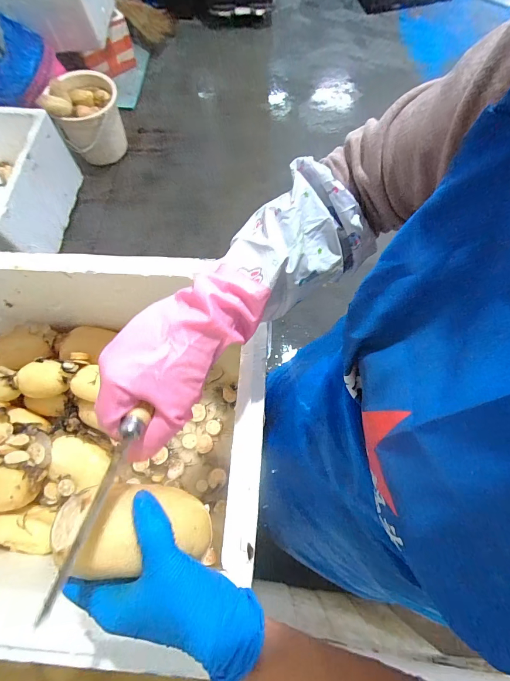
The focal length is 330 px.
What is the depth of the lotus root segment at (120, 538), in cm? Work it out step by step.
Edge pixels: (50, 537), (212, 527)
True size ≈ 12.5 cm
Size in pixels = √((212 - 50)² + (537 - 527)²) = 162 px
Depth = focal length × true size / size in pixels = 330 × 12.5 / 162 = 25.5 cm
